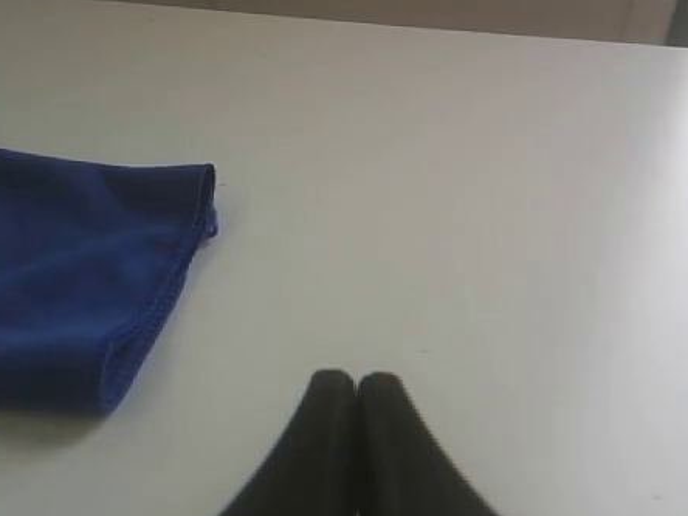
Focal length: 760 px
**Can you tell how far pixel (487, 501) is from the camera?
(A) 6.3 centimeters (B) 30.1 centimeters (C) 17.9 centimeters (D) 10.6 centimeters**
B

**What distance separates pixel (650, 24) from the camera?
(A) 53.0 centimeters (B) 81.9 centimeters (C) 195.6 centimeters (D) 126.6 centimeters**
B

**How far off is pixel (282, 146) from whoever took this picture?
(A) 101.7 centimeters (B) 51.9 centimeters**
B

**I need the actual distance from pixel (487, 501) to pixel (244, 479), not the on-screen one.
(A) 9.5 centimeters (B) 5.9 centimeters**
A

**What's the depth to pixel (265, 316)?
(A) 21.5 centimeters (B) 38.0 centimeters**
B

